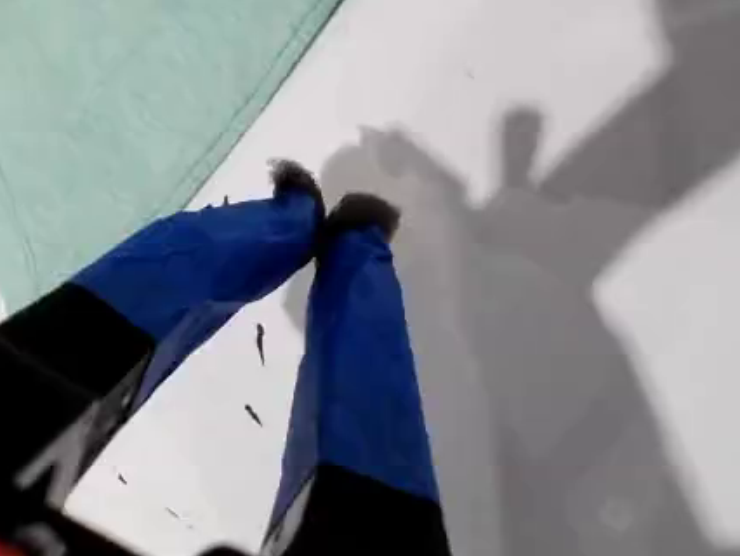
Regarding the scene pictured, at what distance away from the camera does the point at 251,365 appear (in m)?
0.227

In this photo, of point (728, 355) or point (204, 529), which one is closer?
point (728, 355)

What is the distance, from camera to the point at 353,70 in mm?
194

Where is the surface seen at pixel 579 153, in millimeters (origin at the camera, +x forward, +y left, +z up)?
(167, -40, 24)

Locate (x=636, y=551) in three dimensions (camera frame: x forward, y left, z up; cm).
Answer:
(17.0, -5.2, -5.4)

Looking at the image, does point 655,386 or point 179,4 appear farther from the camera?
point 179,4

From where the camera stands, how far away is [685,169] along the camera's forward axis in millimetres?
157

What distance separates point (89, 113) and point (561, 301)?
150 millimetres

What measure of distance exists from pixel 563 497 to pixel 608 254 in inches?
2.03

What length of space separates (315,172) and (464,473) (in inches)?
3.06

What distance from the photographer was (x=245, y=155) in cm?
21.5

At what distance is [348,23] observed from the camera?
193 mm

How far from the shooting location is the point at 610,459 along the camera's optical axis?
17.1 cm

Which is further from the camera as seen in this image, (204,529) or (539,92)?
(204,529)

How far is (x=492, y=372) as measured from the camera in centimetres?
18.3

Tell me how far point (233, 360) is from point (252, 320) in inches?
0.56

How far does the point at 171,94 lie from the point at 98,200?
45 mm

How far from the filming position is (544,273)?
174 millimetres

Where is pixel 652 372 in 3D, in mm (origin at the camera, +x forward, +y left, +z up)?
(165, -53, -18)

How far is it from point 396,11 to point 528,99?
0.120 ft

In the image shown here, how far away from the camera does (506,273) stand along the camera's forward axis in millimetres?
179
